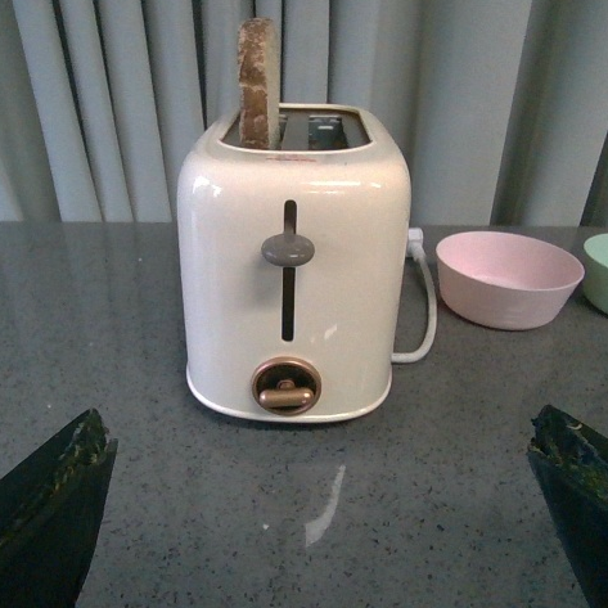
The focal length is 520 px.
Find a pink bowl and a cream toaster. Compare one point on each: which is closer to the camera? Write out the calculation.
Pink bowl: at (494, 298), depth ≈ 39.3 cm
Cream toaster: at (295, 229), depth ≈ 24.4 cm
Compare the depths: 24.4 < 39.3
Closer to the camera: cream toaster
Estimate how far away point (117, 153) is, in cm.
59.2
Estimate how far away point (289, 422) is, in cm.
29.6
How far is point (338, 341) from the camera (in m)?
0.276
